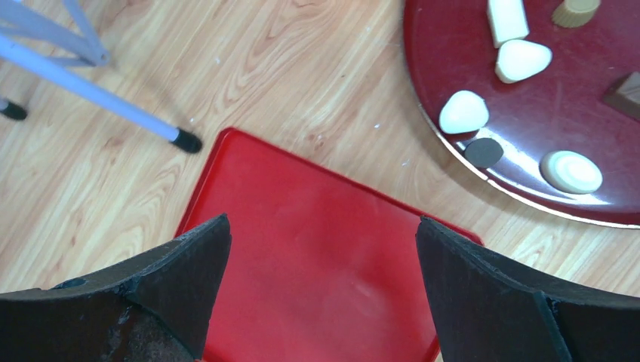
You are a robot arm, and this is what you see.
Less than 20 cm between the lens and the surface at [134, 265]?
yes
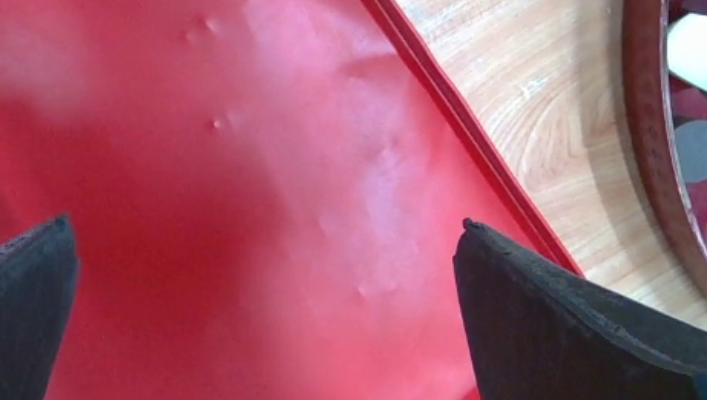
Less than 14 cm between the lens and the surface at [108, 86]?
no
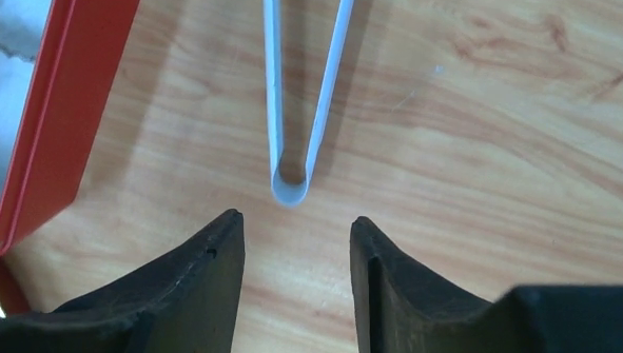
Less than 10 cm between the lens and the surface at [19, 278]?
no
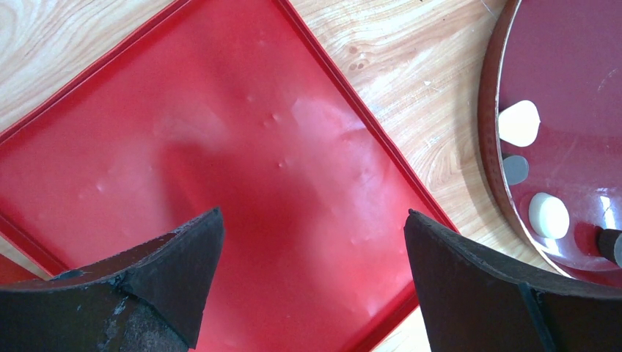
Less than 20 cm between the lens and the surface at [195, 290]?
yes
